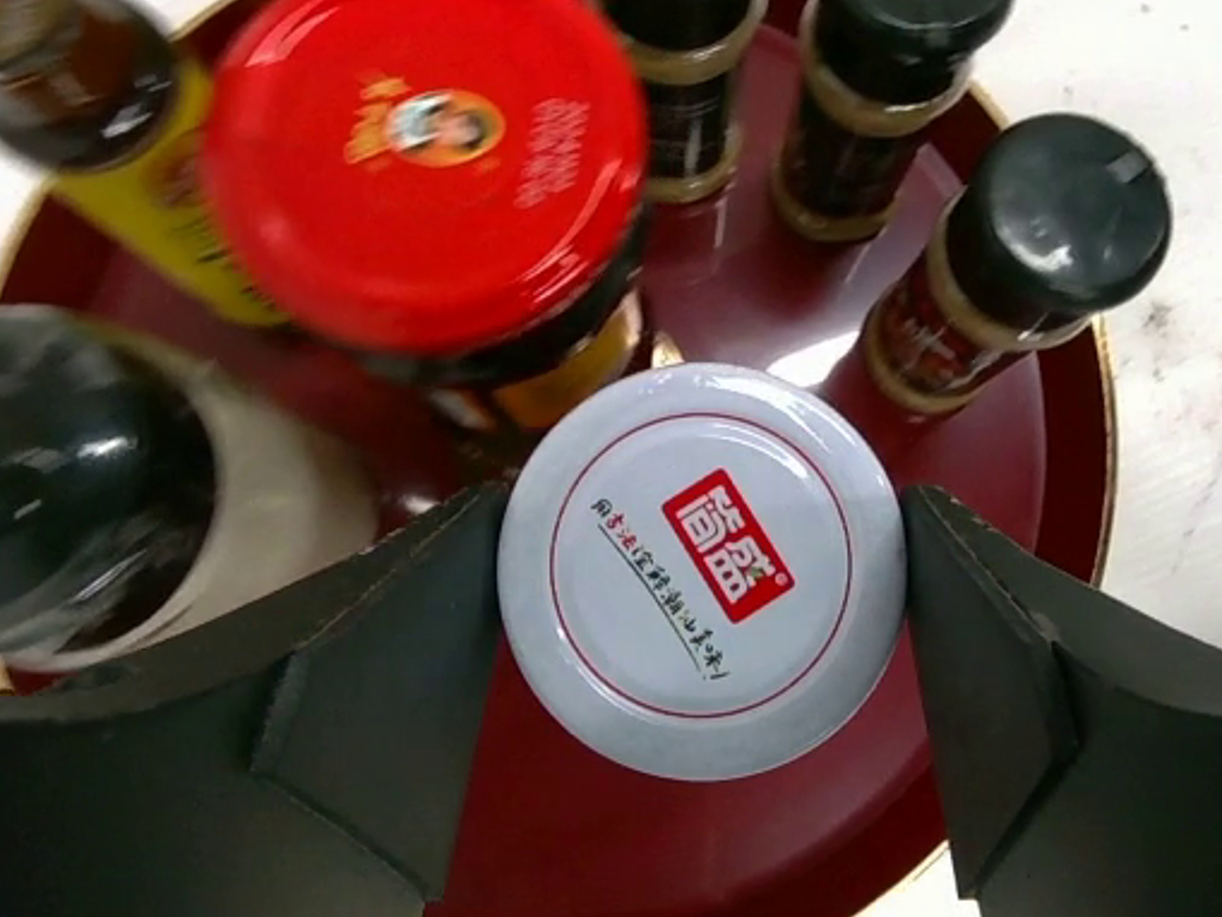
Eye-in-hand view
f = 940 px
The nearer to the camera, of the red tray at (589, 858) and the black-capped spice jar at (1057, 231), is the black-capped spice jar.
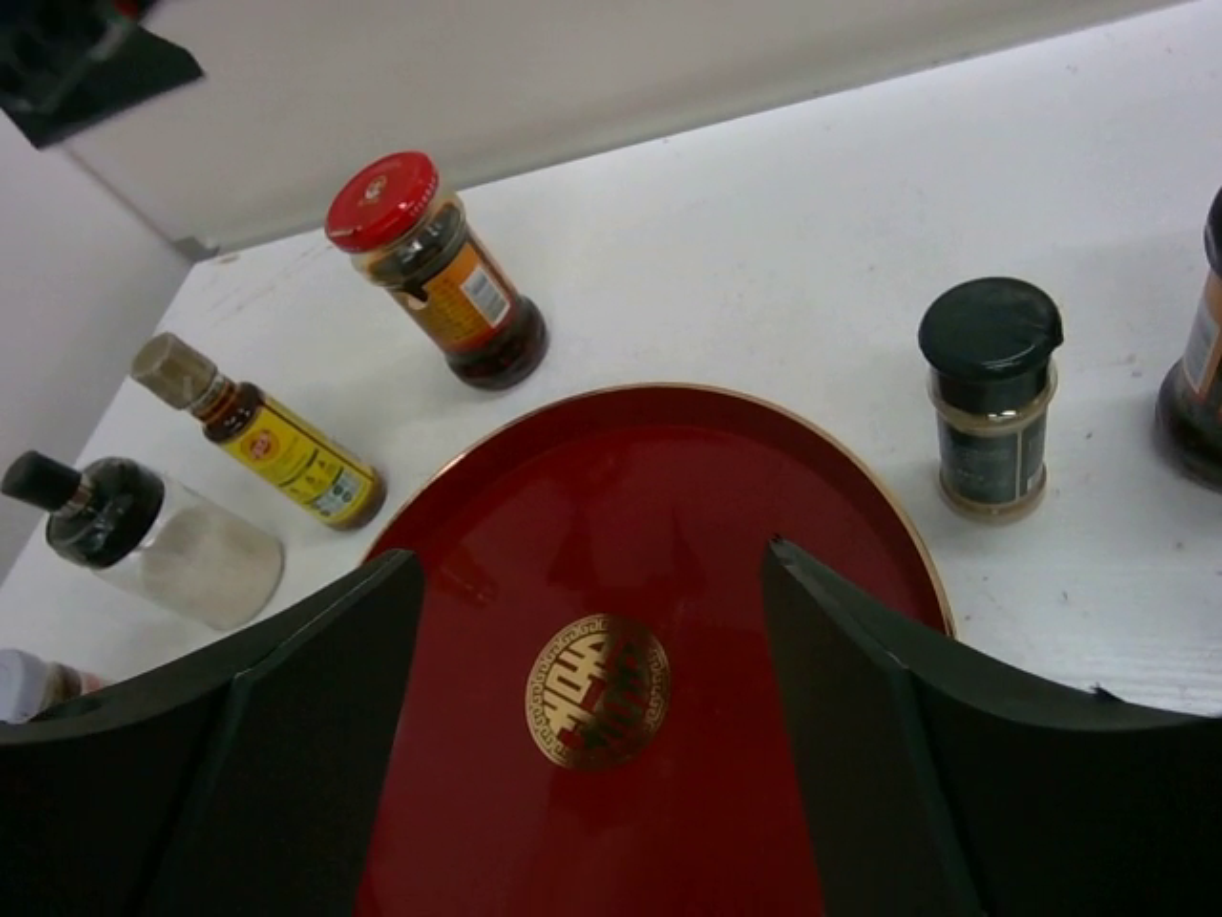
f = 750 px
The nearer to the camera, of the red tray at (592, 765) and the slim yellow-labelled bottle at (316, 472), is the red tray.
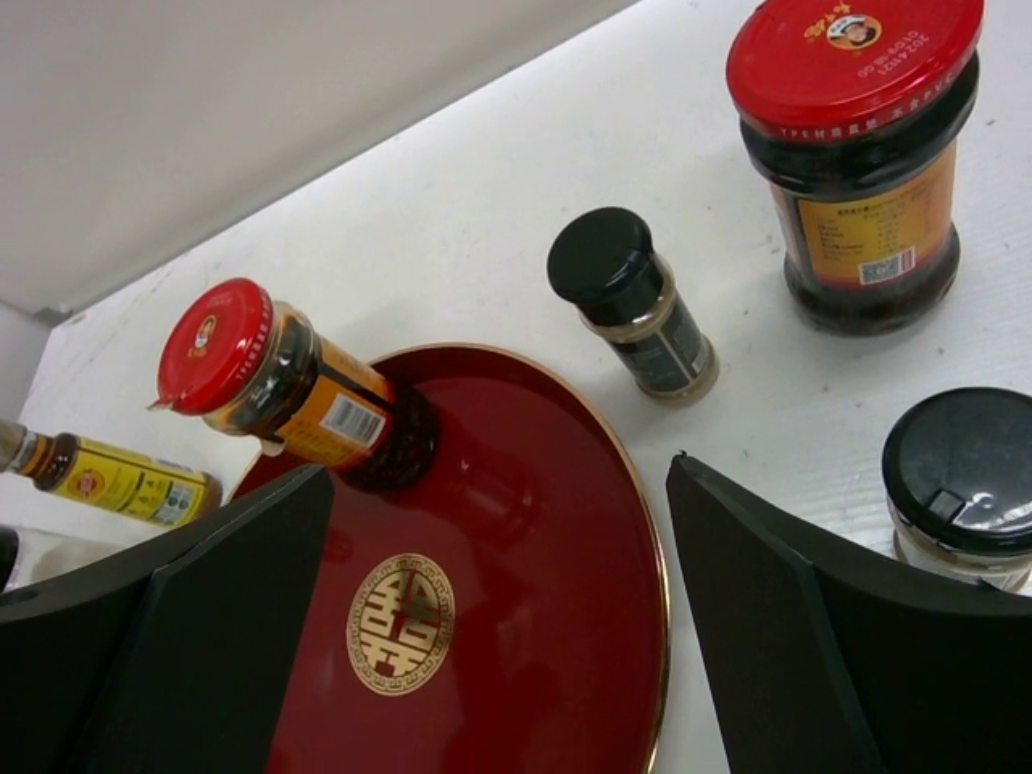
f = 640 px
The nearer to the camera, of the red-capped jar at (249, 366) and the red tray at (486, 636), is the red-capped jar.
